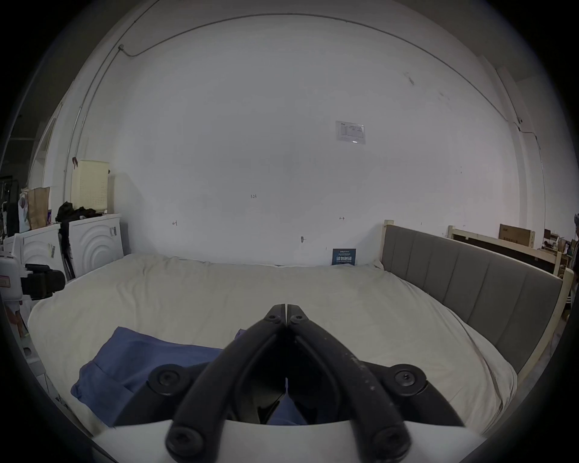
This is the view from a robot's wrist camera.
Estimate the camera's range to the surface at <231, 196>. (Unit: centimetres) Just the number.
111.4
the depth at the surface at <342, 324>, in centimetres? Just the number.
52.3
Tell me how far into the scene the surface at <334, 163> sits, measured from the camera. (Unit: centimetres) Just the number.
109.4
Could you tell me how far apart the surface at <347, 151> and the surface at <294, 203> really are, in centimetres? Just the number.
53.4
How far away does the surface at <318, 125> sit from the point where this was shot, in centimetres? Just the number.
104.7
I want to know how far the surface at <347, 151> is from the camera. (Unit: centimetres) Just the number.
108.0
